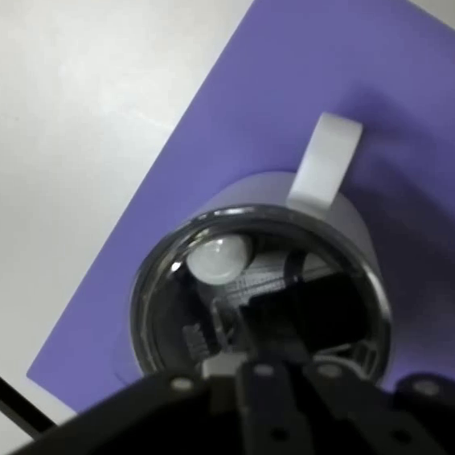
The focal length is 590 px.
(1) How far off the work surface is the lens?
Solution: approximately 28 cm
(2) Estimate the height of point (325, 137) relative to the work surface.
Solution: approximately 8 cm
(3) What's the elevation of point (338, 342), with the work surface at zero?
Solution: approximately 9 cm
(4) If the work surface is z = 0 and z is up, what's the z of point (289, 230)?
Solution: approximately 9 cm
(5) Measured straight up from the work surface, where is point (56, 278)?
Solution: approximately 0 cm
